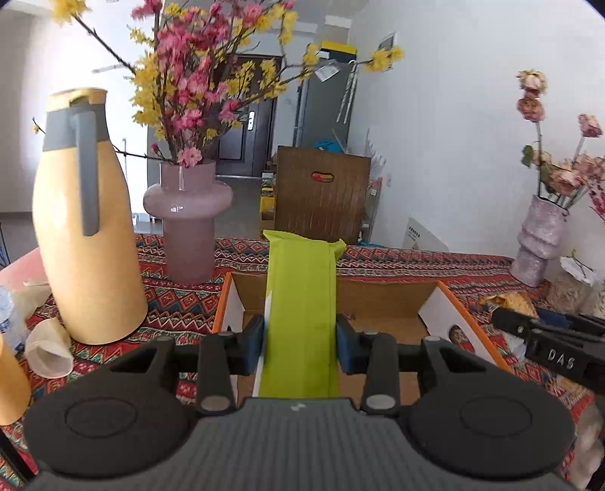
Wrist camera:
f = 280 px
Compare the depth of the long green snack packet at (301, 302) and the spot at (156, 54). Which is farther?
The spot at (156, 54).
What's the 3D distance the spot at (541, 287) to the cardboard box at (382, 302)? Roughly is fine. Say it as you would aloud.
Fifty-nine centimetres.
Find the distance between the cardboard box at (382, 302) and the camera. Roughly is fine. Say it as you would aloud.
Forty-two centimetres.
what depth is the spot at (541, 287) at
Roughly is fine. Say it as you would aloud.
Fifty-eight centimetres.
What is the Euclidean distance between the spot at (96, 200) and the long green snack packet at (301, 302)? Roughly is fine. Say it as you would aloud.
Twenty-two centimetres.
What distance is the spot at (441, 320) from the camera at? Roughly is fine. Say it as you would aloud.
Thirty-eight centimetres.
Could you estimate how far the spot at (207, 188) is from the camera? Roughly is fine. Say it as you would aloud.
Forty-one centimetres.
